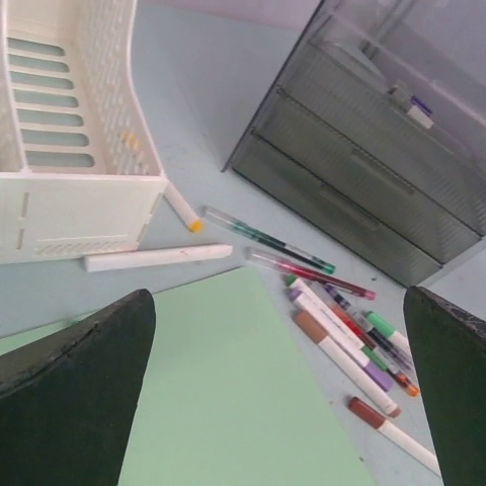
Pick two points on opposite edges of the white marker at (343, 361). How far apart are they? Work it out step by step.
True size: about 12.2 cm
Opposite edges: (298, 314), (396, 416)
Size in pixels = sqrt((396 - 298)^2 + (416 - 314)^2) = 141 px
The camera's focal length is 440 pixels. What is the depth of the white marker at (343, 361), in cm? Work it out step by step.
Distance from the camera = focal length * true size / size in pixels = 440 * 12.2 / 141 = 38.1 cm
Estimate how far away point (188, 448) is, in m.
0.28
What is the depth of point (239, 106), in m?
0.53
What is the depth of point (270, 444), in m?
0.31
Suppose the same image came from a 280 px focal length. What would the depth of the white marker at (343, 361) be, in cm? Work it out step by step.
Distance from the camera = focal length * true size / size in pixels = 280 * 12.2 / 141 = 24.2 cm
